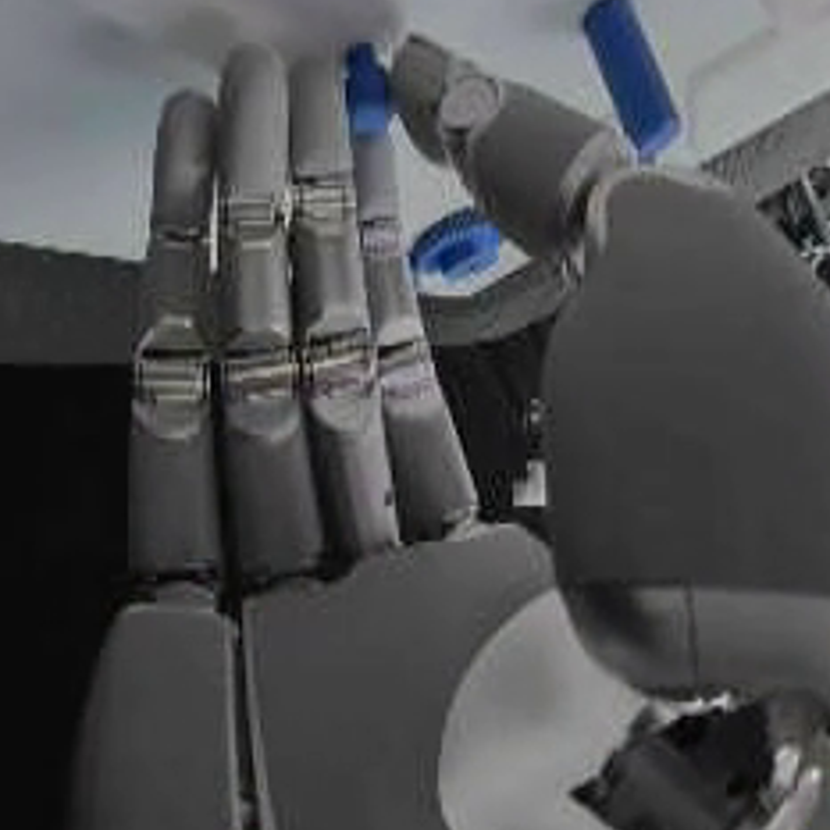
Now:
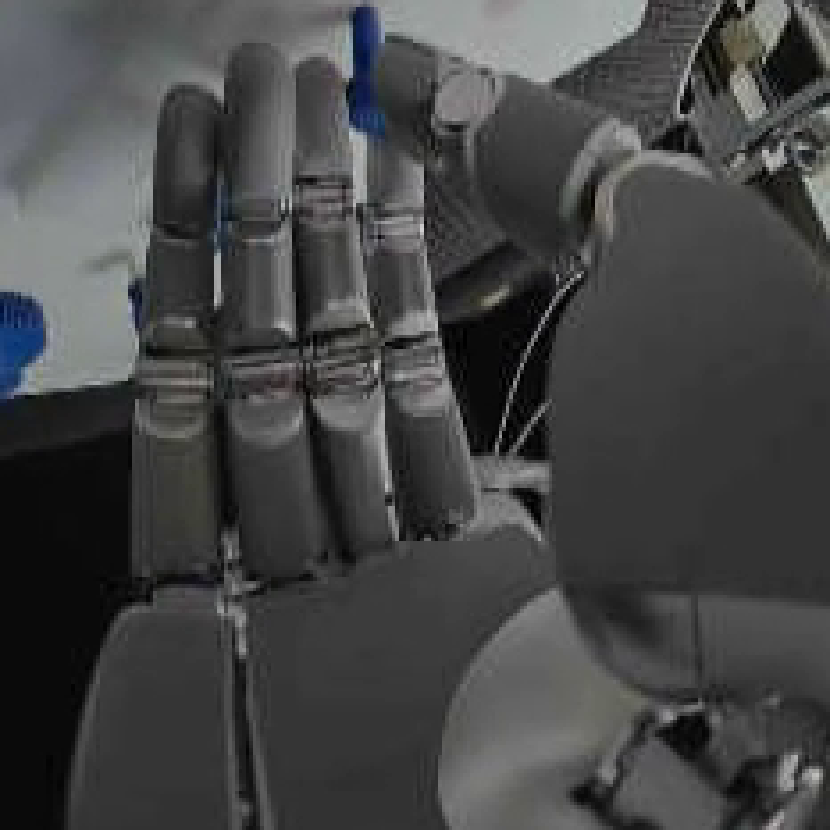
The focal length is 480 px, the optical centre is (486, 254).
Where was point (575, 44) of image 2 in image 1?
[825, 82]
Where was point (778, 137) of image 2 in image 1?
out of view
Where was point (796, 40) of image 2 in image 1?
out of view
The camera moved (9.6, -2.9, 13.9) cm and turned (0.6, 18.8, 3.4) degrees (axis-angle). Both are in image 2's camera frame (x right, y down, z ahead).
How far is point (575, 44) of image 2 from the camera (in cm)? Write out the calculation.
In image 1: (825, 82)
Lens distortion: too large to triangulate
Depth by eye ≈ 23.2 cm
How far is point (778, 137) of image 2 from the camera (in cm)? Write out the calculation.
In image 1: out of view, so can't triangulate
Depth by eye ≈ 124.1 cm
